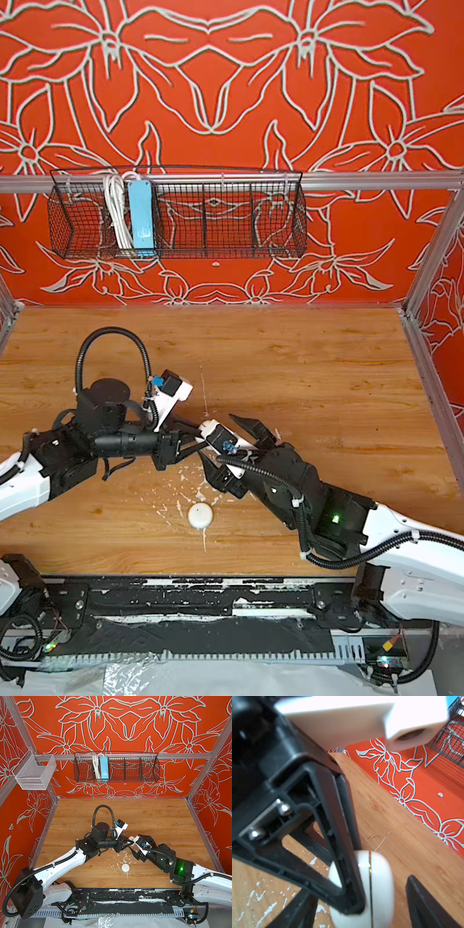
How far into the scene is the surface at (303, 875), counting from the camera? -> 8.0 cm
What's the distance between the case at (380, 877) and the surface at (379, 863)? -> 0.8 cm
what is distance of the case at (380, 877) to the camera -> 8.4 cm
